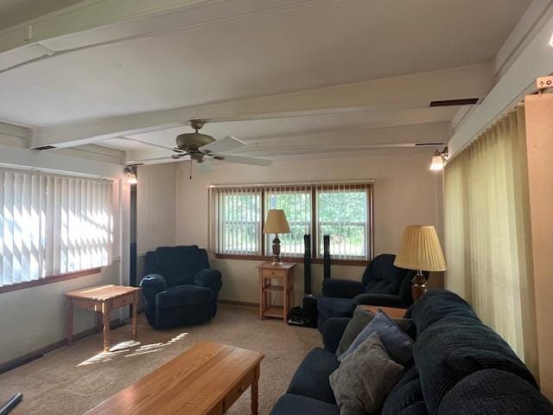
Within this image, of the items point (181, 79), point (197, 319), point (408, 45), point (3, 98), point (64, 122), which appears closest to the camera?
point (408, 45)

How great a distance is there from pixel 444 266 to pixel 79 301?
368 centimetres

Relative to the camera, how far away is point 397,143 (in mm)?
3197

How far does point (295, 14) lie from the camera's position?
1.30m

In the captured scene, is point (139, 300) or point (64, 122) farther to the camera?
point (139, 300)

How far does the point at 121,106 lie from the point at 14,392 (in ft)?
8.31

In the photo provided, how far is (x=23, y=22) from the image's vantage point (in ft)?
4.35

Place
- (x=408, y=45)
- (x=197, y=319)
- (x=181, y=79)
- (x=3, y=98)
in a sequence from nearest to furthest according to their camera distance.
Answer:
1. (x=408, y=45)
2. (x=181, y=79)
3. (x=3, y=98)
4. (x=197, y=319)

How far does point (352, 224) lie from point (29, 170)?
3.88 m

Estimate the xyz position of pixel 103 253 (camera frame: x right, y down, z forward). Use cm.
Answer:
(-225, 60, 397)

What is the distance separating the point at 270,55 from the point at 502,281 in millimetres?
1665

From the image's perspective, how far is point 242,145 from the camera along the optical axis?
2246mm

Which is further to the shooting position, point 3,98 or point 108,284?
point 108,284

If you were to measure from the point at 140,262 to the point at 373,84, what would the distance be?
4052 millimetres

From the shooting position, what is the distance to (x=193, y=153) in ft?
7.95

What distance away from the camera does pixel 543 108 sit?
43.6 inches

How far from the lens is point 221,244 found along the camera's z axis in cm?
503

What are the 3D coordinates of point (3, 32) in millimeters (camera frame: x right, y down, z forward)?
(-1212, -778, 1359)

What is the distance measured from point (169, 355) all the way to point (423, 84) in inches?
130

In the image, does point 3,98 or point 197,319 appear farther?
point 197,319

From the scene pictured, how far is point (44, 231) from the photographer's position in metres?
3.31

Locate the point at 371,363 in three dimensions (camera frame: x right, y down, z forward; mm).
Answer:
(495, 816, 1601)

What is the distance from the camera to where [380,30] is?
1425 mm
